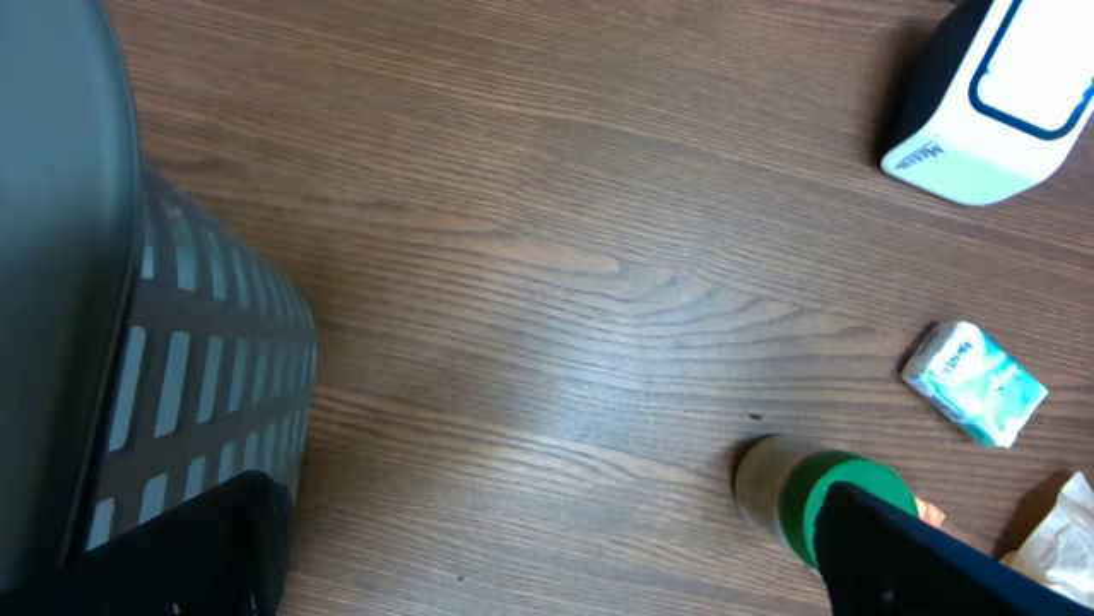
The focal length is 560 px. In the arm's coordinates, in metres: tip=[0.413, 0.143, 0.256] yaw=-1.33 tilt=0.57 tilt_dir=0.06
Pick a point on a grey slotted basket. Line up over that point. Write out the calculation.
Grey slotted basket: at (207, 413)
Spot straight below the gripper: (498, 402)
Offset right in the picture ≈ -0.096 m
Offset up in the picture ≈ 0.008 m
Picture right, in the arm's axes = (cos(yaw), sin(yaw)) = (cos(-1.33), sin(-1.33)) = (0.238, -0.971)
Picture up, in the arm's axes = (-sin(yaw), cos(yaw)) = (0.971, 0.238)
Move = offset right × picture right + offset up × picture up = -0.096 × (0.238, -0.971) + 0.008 × (0.971, 0.238) = (-0.015, 0.095) m
New position = tip + move = (0.413, 0.143) + (-0.015, 0.095) = (0.398, 0.238) m
Distance to move = √((-0.015)² + 0.095²) = 0.096 m
Lined up before the move (within 0.02 m)? 0.096 ≥ 0.02, so no
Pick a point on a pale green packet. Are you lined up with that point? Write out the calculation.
Pale green packet: at (963, 370)
Spot straight below the gripper: (498, 402)
Offset right in the picture ≈ 0.302 m
Offset up in the picture ≈ 0.024 m
Picture right, in the arm's axes = (cos(yaw), sin(yaw)) = (cos(-1.33), sin(-1.33)) = (0.238, -0.971)
Picture up, in the arm's axes = (-sin(yaw), cos(yaw)) = (0.971, 0.238)
Move = offset right × picture right + offset up × picture up = 0.302 × (0.238, -0.971) + 0.024 × (0.971, 0.238) = (0.095, -0.288) m
New position = tip + move = (0.413, 0.143) + (0.095, -0.288) = (0.508, -0.145) m
Distance to move = √(0.095² + (-0.288)²) = 0.303 m
Lined up (within 0.02 m)? 0.303 ≥ 0.02, so no
